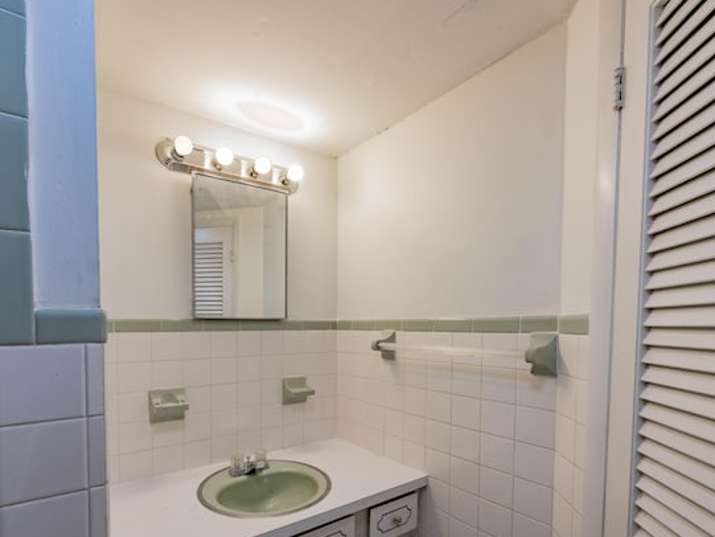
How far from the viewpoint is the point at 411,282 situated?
1.46 m

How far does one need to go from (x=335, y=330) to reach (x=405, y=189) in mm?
787

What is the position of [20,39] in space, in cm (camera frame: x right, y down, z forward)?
(-43, -29, 43)

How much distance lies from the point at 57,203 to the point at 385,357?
4.25ft

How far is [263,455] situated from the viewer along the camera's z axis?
1.43 metres

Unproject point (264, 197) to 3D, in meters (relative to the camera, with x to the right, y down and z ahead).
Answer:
(-0.43, -0.33, 1.62)

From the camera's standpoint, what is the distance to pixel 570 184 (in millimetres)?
979

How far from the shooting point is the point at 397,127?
1558mm

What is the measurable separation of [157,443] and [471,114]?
1654mm

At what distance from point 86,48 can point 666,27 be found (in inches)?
39.6

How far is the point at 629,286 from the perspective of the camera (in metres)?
0.77

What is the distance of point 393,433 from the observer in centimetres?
150

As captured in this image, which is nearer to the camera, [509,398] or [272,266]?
[509,398]

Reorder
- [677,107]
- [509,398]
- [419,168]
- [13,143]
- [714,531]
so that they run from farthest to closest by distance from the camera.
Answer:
[419,168] > [509,398] > [677,107] > [714,531] > [13,143]

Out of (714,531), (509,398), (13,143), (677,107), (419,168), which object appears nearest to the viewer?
(13,143)

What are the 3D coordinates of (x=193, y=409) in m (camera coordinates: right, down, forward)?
(-0.65, 0.56, 1.39)

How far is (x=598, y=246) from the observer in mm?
844

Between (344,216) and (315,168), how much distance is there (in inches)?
11.3

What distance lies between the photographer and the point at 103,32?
995 millimetres

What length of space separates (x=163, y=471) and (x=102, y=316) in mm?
1154

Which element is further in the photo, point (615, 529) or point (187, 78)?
point (187, 78)

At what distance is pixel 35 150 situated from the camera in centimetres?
45

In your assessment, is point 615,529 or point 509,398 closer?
point 615,529
